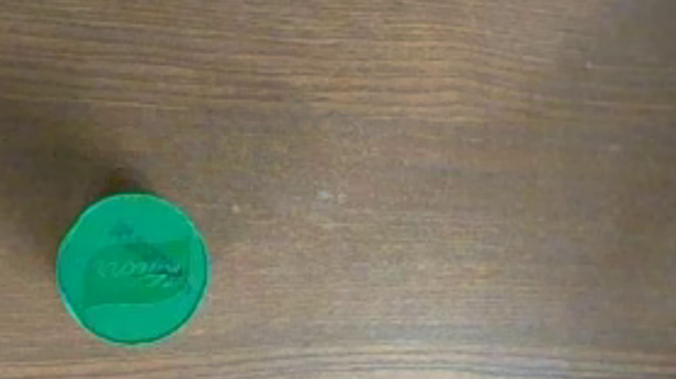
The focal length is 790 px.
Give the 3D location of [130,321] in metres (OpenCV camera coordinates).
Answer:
(-0.090, 0.057, 0.330)

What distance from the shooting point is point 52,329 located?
396 millimetres

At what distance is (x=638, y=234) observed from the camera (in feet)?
1.64

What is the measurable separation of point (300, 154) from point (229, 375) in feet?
0.42

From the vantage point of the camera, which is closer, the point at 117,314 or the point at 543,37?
the point at 117,314

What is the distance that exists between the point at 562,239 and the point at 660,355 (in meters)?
0.09

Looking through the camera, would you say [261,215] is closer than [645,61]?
Yes

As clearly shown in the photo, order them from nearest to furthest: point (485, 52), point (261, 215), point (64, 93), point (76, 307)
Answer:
point (76, 307) < point (64, 93) < point (261, 215) < point (485, 52)

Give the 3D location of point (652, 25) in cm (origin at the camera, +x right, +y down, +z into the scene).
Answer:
(18.5, -9.9, 50.8)

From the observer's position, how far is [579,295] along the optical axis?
48.7cm

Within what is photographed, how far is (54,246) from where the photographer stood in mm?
398

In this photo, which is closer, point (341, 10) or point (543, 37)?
point (341, 10)

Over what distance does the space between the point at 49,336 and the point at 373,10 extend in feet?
0.83

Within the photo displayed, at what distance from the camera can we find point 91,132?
0.41m

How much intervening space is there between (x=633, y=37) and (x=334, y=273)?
0.23 meters

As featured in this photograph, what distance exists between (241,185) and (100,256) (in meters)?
0.12

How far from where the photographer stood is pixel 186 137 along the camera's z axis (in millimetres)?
421

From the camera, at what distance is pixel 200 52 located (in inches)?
16.75

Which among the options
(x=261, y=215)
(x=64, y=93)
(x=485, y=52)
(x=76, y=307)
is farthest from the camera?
(x=485, y=52)

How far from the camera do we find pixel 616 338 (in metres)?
0.49

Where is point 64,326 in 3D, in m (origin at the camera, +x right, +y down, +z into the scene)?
(-0.144, 0.072, 0.398)

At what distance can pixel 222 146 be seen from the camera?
16.81 inches

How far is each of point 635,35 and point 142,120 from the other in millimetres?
300
